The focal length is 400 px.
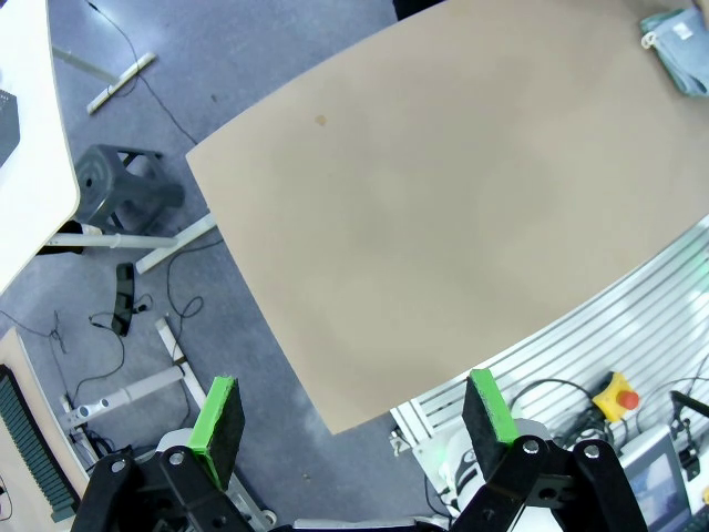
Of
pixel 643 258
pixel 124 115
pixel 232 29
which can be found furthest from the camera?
pixel 124 115

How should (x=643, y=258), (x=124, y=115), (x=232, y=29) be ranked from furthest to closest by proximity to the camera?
(x=124, y=115) → (x=232, y=29) → (x=643, y=258)

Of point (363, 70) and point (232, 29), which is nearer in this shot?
point (363, 70)

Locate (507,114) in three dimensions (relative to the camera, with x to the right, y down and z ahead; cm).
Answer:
(26.3, -27.0, 61.6)

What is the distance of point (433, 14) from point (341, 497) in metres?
1.800

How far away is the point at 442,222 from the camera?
2.102 ft

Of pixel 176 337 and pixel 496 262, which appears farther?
pixel 176 337

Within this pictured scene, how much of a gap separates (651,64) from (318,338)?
2.780ft

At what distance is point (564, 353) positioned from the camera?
2.427 feet

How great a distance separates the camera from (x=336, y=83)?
2.177 ft

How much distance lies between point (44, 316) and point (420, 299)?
232.7cm

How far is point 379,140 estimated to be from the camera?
0.654 meters

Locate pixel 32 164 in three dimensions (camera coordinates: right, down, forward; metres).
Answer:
(-0.863, -0.290, 0.804)

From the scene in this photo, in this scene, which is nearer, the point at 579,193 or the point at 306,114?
the point at 579,193

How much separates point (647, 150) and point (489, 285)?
1.334 feet

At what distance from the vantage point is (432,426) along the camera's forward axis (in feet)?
2.588

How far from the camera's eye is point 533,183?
0.614 meters

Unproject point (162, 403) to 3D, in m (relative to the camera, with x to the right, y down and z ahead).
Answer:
(-0.937, 0.642, 1.742)

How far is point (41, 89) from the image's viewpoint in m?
0.806

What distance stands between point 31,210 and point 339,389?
0.906m

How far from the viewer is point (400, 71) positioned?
2.115 ft

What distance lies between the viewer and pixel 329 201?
67.0cm

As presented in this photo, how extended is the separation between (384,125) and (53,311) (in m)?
2.227
